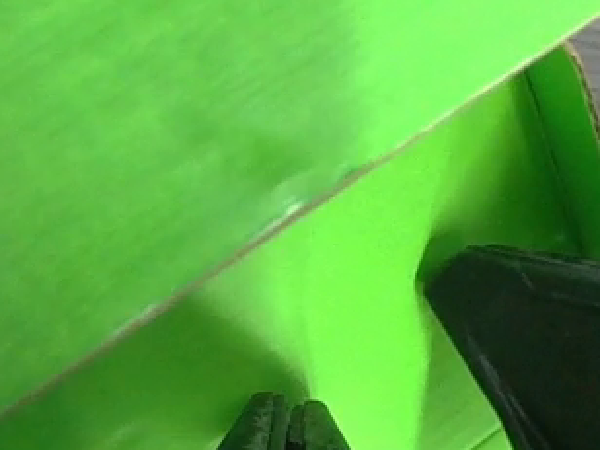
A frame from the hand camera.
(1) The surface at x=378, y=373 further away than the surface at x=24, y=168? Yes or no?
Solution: Yes.
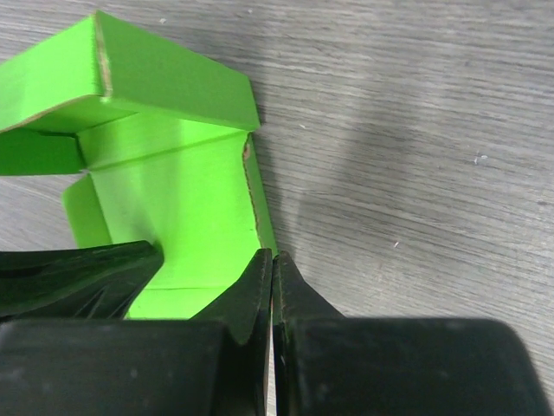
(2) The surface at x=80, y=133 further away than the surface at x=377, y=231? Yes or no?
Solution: Yes.
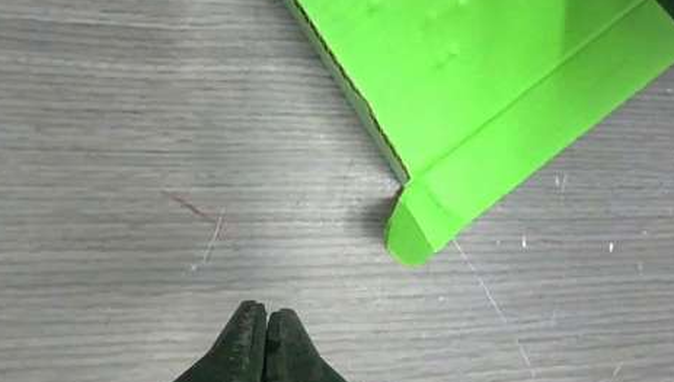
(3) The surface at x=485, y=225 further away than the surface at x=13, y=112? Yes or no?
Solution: Yes.
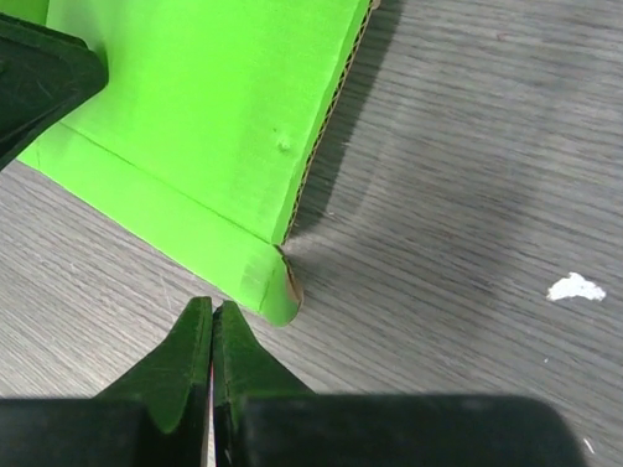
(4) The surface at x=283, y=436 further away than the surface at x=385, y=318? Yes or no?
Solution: No.
